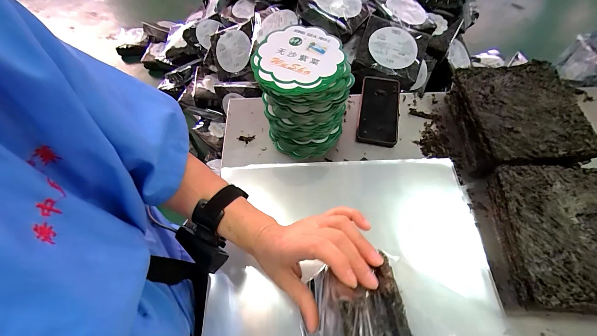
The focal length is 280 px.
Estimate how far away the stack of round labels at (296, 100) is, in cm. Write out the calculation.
Opposite edges: (300, 25), (300, 158)
Actual size: about 23.6 cm
Apparent size = 158 - 25 = 133 px
Depth = focal length * actual size / apparent size = 280 * 23.6 / 133 = 49.7 cm
